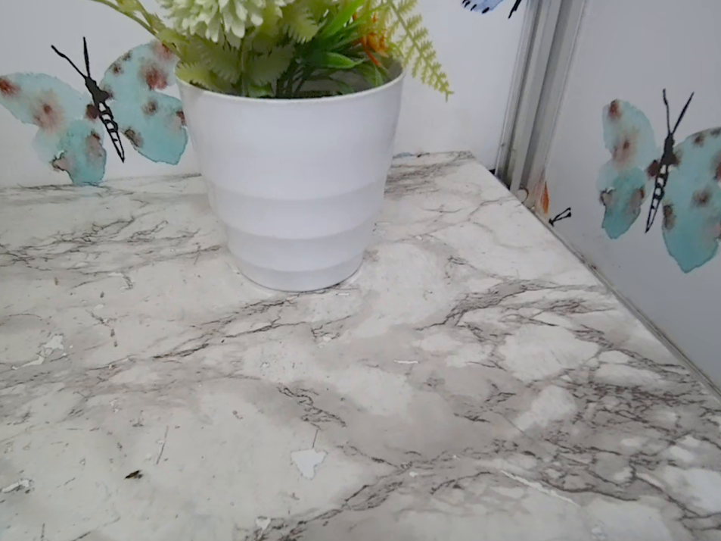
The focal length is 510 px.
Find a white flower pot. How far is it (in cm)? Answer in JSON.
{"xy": [293, 161], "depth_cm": 25.9}
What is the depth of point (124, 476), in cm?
22.6
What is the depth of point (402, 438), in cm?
24.2
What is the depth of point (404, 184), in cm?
44.4
